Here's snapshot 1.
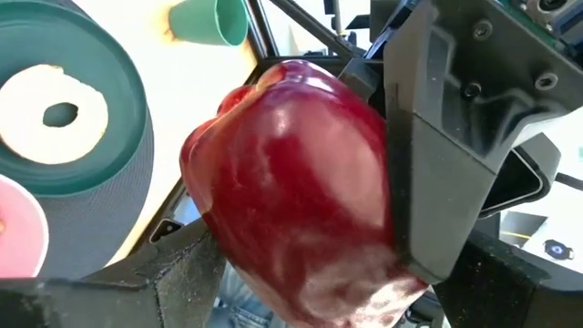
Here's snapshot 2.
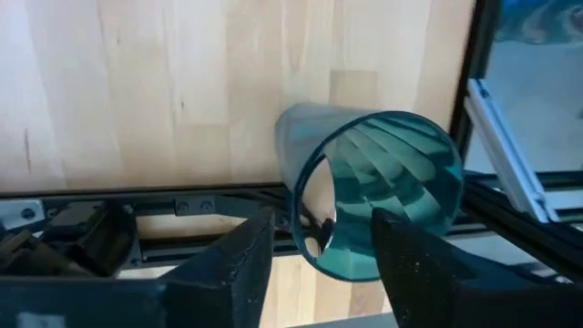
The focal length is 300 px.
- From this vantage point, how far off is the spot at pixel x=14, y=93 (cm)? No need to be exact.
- About 23 cm.
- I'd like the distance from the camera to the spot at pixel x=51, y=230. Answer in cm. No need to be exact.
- About 20 cm.
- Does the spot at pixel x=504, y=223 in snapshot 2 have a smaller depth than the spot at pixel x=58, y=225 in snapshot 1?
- Yes.
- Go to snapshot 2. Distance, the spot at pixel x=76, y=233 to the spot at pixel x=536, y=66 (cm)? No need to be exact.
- About 46 cm.
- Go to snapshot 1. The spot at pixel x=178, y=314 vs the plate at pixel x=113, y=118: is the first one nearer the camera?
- Yes.
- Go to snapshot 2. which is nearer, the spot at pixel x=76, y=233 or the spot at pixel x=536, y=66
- The spot at pixel x=76, y=233.
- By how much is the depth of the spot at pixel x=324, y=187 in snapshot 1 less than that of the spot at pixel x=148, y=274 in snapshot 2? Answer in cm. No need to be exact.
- 22 cm.
